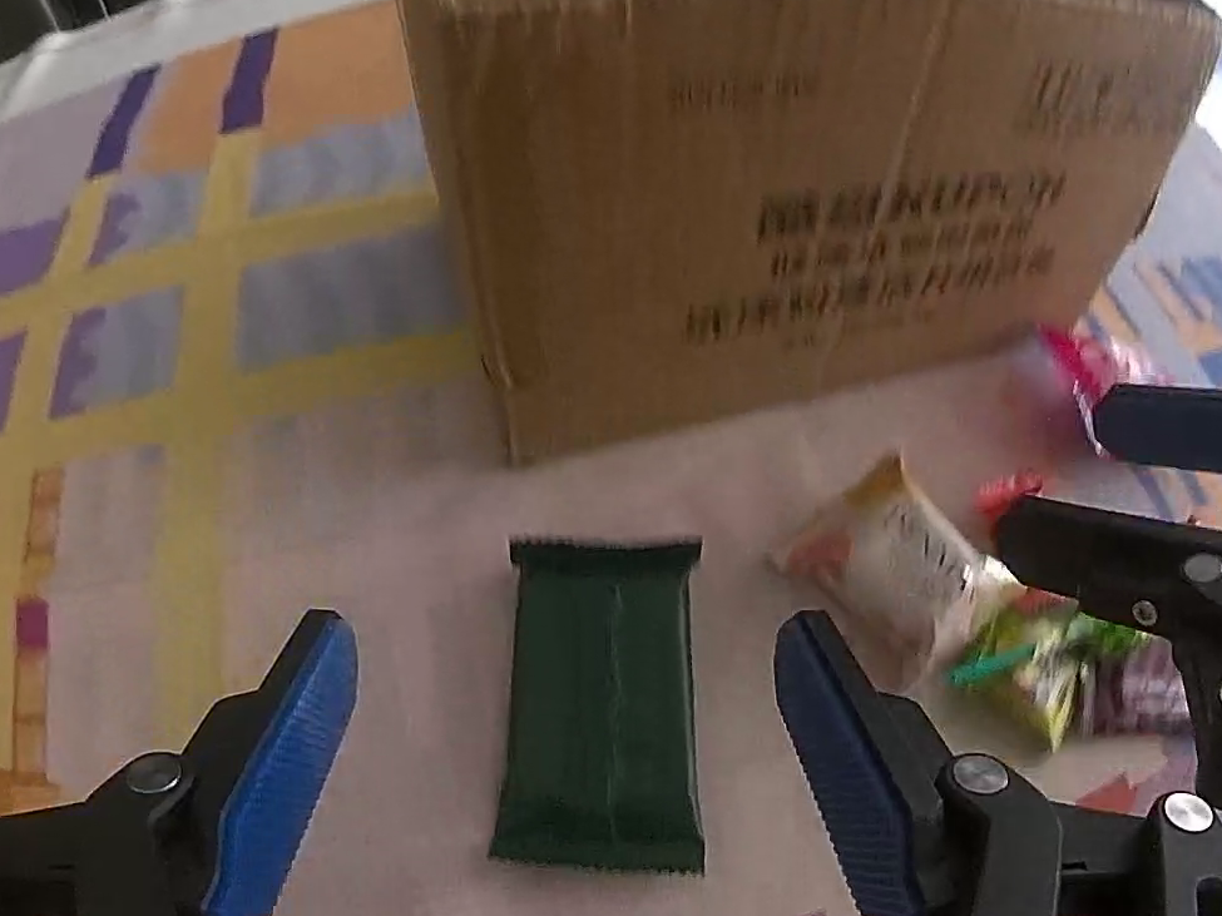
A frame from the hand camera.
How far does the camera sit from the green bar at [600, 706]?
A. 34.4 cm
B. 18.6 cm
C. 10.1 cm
B

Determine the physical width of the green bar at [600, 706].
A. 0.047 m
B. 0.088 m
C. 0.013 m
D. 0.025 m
A

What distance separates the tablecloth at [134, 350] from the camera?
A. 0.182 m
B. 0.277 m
B

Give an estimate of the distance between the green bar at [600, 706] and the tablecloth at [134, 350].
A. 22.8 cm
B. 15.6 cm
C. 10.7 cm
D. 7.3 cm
A

